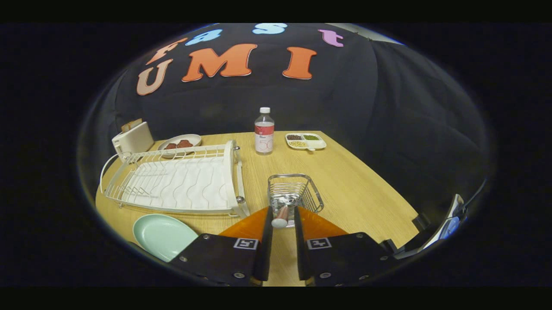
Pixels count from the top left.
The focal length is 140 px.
Determine the distance from the surface at [302, 157] to the rack at [181, 183]. Tell me briefly. Straight line: 40.1 cm.
Estimate depth: the table at [344, 172]. Tell me briefly. 43.7 cm from the camera.
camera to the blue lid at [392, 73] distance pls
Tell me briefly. The camera can't see the blue lid from here.
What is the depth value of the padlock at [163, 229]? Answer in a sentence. I can't answer that: there isn't a padlock in the photo.
